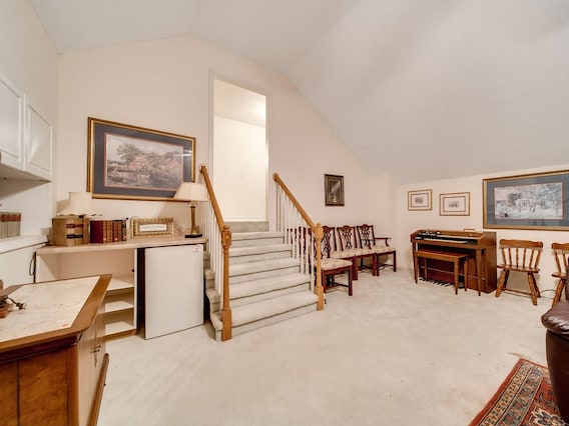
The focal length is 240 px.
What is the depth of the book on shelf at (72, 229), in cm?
210.2
